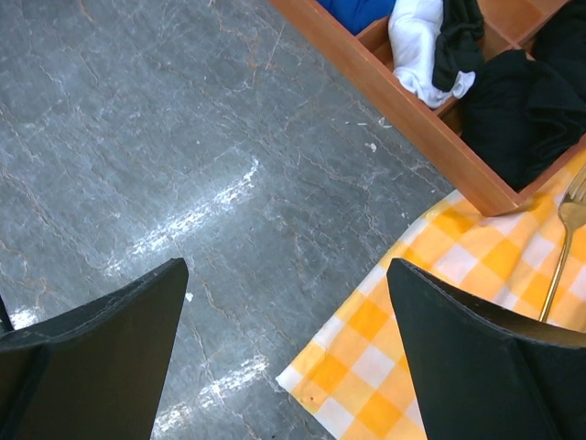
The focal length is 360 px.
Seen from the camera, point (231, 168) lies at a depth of 0.317 meters.
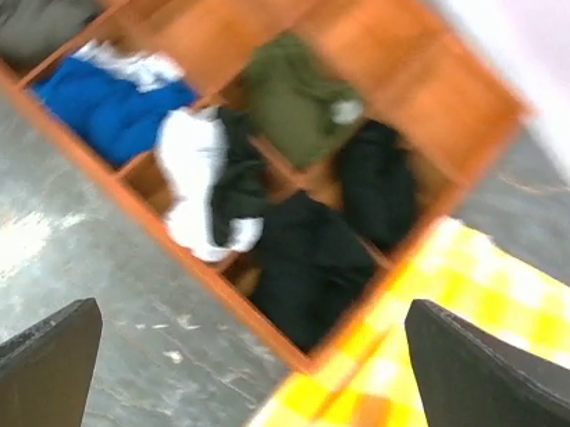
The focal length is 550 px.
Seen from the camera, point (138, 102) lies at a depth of 0.346 meters.
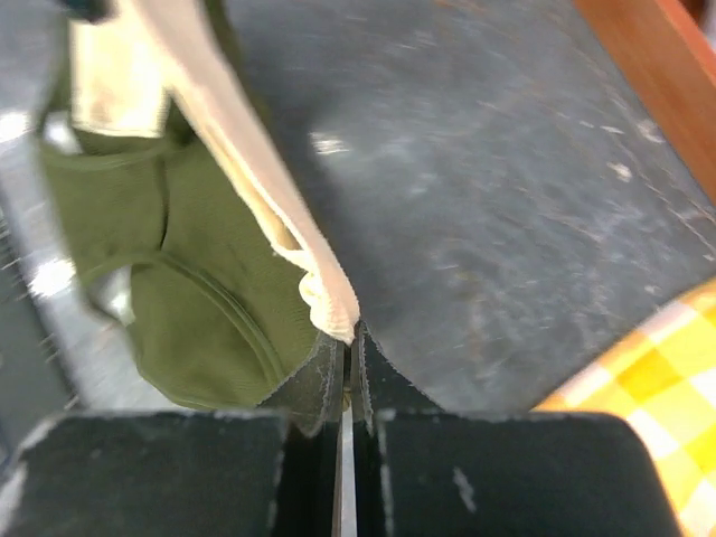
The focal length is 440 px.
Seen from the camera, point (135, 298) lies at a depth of 0.262 meters.
